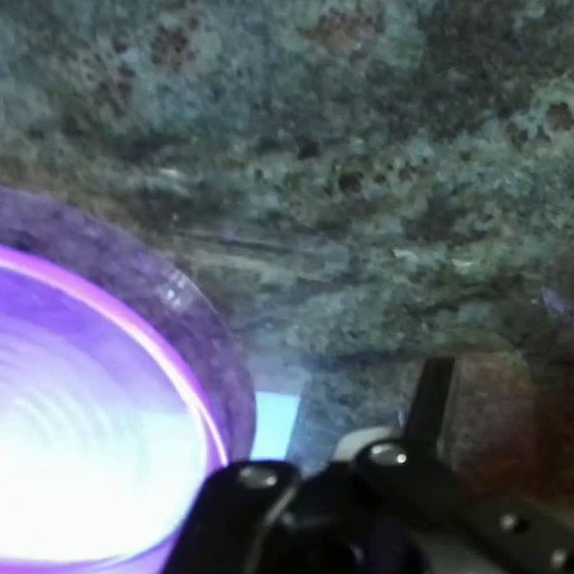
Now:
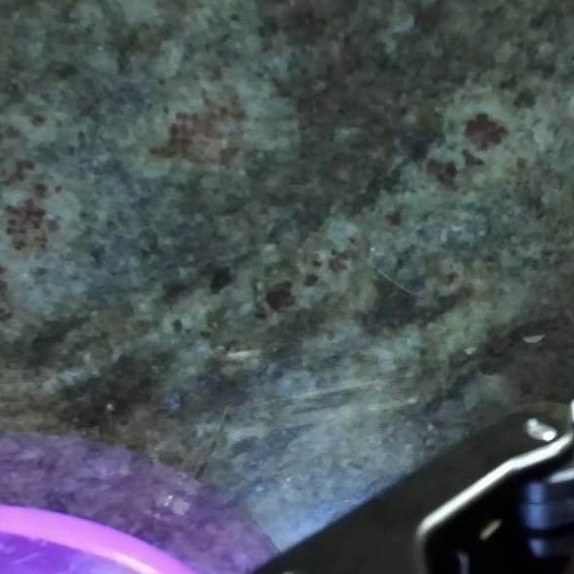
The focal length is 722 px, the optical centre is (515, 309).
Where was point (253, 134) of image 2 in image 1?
[383, 48]
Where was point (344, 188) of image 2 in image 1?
[436, 117]
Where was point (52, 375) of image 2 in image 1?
[137, 174]
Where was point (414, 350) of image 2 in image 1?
[436, 262]
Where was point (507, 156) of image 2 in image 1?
[569, 142]
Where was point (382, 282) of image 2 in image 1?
[434, 201]
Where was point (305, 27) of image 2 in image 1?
out of view
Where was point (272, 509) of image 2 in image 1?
[272, 345]
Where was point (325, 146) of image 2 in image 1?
[436, 79]
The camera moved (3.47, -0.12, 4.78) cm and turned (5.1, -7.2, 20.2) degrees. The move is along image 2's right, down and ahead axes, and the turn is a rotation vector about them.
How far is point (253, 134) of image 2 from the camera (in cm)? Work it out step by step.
Match in image 1: (383, 48)
Lens distortion: small
Corrected for the turn = (383, 48) rotated by (-5.1, 7.2, -20.2) degrees = (409, 165)
Parallax in x = 409 − 253 = 156 px
Pixels from centre = 409 − 515 = -106 px
Depth = (focal length × move right − pixels from centre × move ahead) ÷ parallax = (722 × 3.47 − (-106) × 4.78) ÷ 156 = (2505.34 − (-506.68)) ÷ 156 = 3012.02 ÷ 156 = 19.3 cm
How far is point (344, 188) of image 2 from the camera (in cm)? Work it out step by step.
Match in image 1: (436, 117)
Lens distortion: small
Corrected for the turn = (436, 117) rotated by (-5.1, 7.2, -20.2) degrees = (477, 207)
Parallax in x = 477 − 344 = 133 px
Pixels from centre = 477 − 515 = -38 px
Depth = (focal length × move right − pixels from centre × move ahead) ÷ parallax = (722 × 3.47 − (-38) × 4.78) ÷ 133 = (2505.34 − (-181.64)) ÷ 133 = 2686.98 ÷ 133 = 20.2 cm
